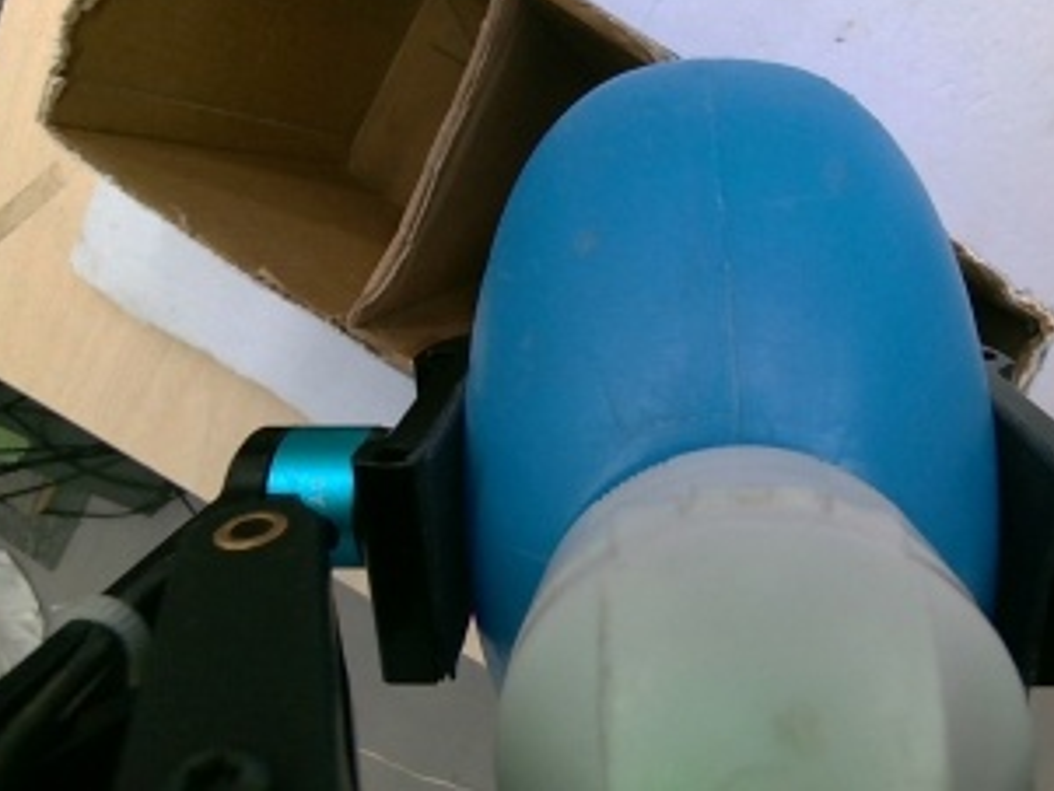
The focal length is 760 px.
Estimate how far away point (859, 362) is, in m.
0.080
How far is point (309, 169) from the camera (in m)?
0.310
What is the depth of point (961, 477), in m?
0.084
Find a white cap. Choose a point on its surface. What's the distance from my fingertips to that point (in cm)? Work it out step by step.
Where the fingertips would meet: at (706, 413), depth ≈ 11.2 cm
White cap: at (761, 652), depth ≈ 5.1 cm
Forward = object depth - fingertip depth = 5.1 - 11.2 = -6.1 cm
Right of the fingertips ≈ -0.2 cm
Down from the fingertips ≈ 1.2 cm
Total distance = √(forward² + right² + down²) = √((-6.1)² + (-0.2)² + 1.2²) = 6.2 cm
